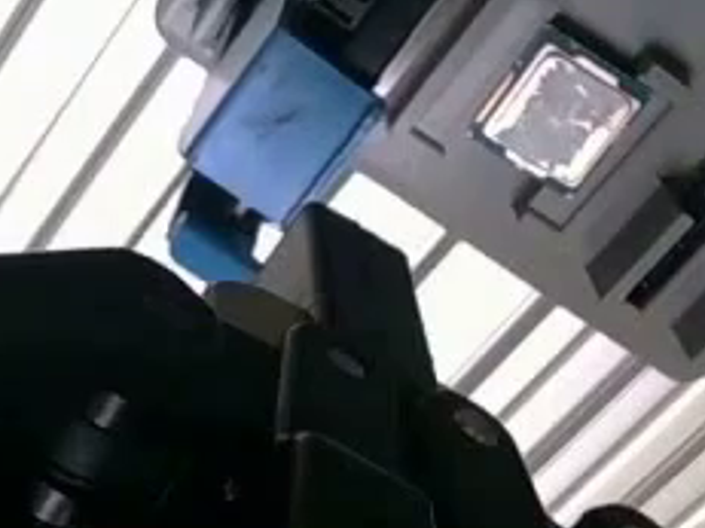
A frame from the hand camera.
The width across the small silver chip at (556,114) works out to 3.5 centimeters.
